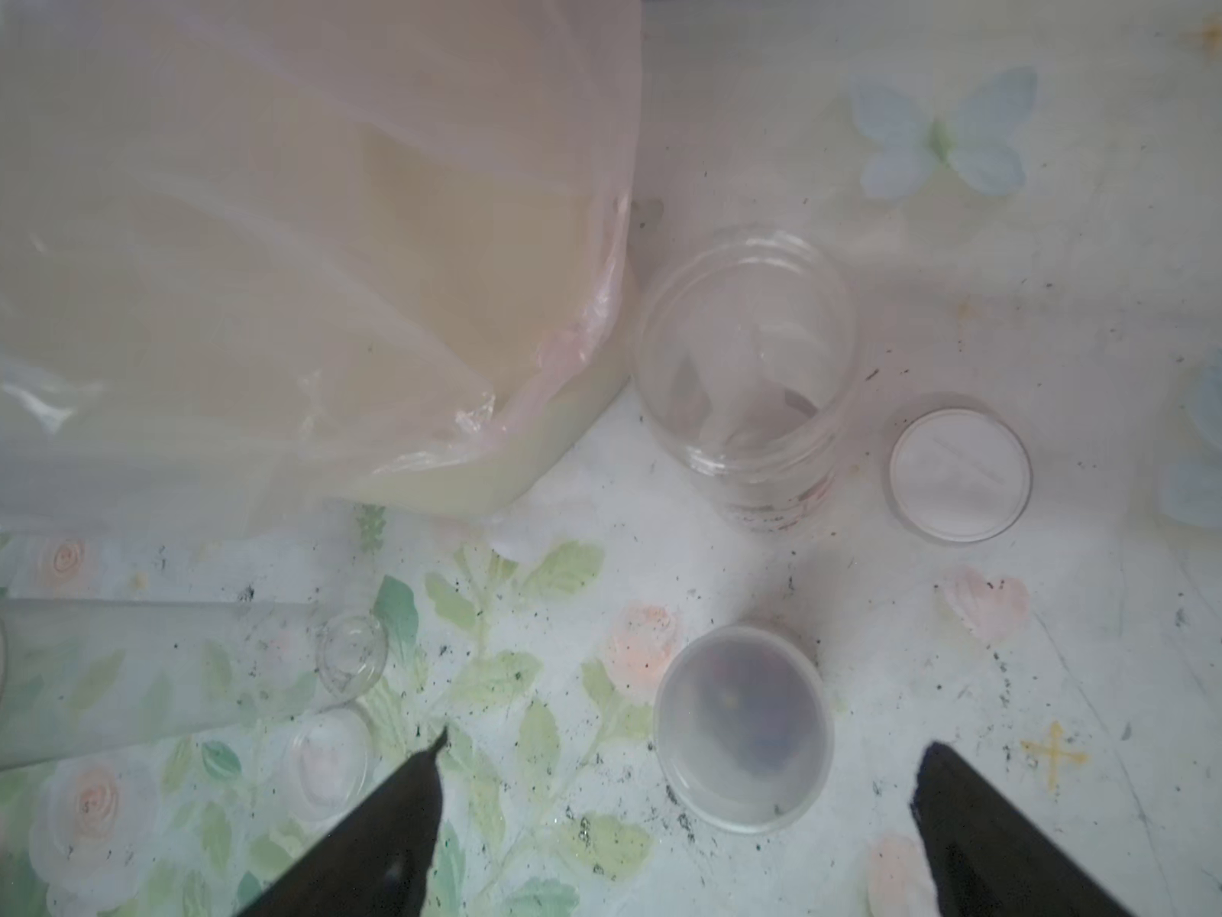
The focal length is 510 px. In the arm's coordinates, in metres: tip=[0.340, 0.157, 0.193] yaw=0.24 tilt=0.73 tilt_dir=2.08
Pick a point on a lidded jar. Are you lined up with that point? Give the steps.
Lidded jar: pixel (745, 725)
Spot straight below the gripper: (728, 709)
Gap right in the image ≈ 0.005 m
Gap up in the image ≈ -0.004 m
Image right, in the arm's axes = (cos(yaw), sin(yaw)) = (cos(0.24), sin(0.24)) = (0.971, 0.238)
Image up, in the arm's axes = (-sin(yaw), cos(yaw)) = (-0.238, 0.971)
Move = gap right * image right + gap up * image up = 0.005 * (0.971, 0.238) + (-0.004) * (-0.238, 0.971) = (0.006, -0.003) m
Target = tip + move = (0.340, 0.157) + (0.006, -0.003) = (0.346, 0.154) m
Distance to move = sqrt(0.006^2 + (-0.003)^2) = 0.007 m
Lined up (within 0.02 m)? 0.007 < 0.02, so yes
